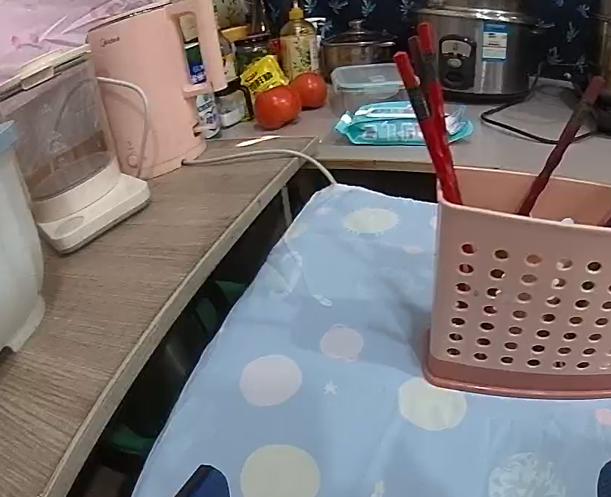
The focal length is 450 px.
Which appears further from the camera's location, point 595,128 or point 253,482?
point 595,128

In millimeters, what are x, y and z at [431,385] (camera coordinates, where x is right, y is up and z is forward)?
(90, -99, 308)

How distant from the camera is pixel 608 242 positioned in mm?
211

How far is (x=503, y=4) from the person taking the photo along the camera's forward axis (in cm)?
72.2

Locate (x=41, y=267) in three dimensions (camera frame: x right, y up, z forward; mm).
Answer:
(-257, -5, 385)

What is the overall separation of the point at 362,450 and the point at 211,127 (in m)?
0.659

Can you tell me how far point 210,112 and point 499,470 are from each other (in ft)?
2.387

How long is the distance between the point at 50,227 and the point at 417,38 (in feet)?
1.528

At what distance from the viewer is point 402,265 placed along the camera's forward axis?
0.431 metres

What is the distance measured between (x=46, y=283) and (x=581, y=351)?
51.6 cm

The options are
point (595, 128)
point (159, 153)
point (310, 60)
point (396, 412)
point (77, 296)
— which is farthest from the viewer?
point (310, 60)

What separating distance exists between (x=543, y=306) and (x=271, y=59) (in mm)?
853

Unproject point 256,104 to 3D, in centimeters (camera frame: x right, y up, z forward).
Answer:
(-9.8, 26.2, 79.8)

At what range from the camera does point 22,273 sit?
34.6 centimetres

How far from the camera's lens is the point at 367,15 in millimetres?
1099

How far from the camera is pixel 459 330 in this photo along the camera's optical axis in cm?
28.2

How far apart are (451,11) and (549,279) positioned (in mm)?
708

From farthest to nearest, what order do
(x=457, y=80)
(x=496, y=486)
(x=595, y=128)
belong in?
1. (x=457, y=80)
2. (x=595, y=128)
3. (x=496, y=486)

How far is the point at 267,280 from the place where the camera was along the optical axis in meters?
0.449

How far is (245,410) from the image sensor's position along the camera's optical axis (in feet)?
1.041

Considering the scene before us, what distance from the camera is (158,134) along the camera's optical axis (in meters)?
0.612

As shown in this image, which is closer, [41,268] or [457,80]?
[41,268]

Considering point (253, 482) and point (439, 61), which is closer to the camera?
point (253, 482)
